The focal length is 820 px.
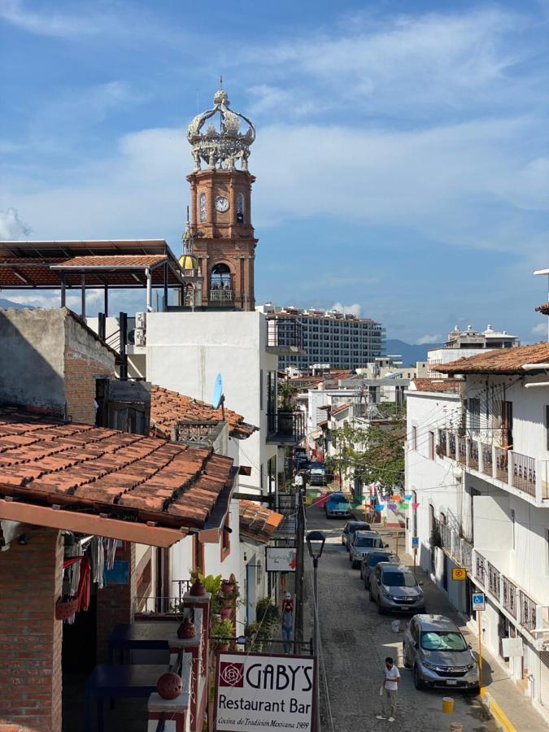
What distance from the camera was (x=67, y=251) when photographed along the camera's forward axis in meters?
20.4

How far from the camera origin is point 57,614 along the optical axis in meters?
5.22

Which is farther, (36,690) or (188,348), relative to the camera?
(188,348)

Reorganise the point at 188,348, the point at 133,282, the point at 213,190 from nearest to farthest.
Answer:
the point at 133,282 → the point at 188,348 → the point at 213,190

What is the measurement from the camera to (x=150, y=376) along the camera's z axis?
25.3 m

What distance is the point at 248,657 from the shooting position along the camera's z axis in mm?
8875

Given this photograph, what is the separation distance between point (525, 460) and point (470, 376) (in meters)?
7.61

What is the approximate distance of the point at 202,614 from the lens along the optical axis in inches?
325

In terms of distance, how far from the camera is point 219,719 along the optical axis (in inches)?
347

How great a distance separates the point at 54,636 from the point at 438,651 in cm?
1893

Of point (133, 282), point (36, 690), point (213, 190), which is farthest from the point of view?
point (213, 190)

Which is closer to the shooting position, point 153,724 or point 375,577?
point 153,724

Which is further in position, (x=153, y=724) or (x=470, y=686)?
(x=470, y=686)

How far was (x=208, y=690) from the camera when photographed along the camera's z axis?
29.6ft

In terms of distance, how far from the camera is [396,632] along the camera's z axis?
90.8ft

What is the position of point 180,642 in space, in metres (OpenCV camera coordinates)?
(-0.82, 2.40, 7.10)

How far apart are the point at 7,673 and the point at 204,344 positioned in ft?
66.4

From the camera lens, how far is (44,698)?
513 centimetres

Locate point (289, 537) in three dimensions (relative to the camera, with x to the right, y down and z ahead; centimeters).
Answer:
(53, 618, 2959)

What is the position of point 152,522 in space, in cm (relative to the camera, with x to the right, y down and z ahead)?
(-67, 87, 453)

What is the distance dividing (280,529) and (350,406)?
1686 inches

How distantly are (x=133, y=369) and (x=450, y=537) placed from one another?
13862 millimetres

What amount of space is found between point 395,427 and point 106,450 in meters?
56.0
